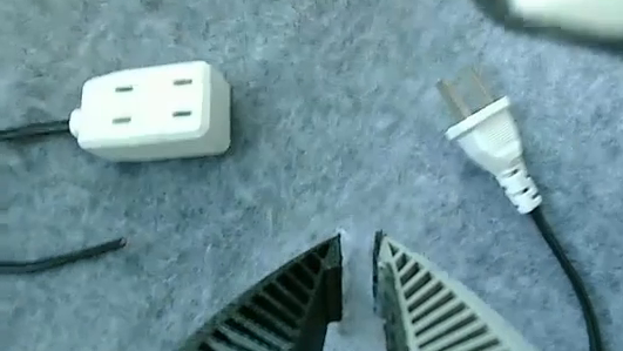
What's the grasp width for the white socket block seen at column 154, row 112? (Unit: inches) 1.2 in
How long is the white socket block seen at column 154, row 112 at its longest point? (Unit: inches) 2.2 in
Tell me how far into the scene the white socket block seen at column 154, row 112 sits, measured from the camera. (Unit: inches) 7.0 in
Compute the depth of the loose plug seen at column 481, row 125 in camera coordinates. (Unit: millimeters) 174 mm
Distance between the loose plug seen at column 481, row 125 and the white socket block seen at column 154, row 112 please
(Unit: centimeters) 11.0 cm
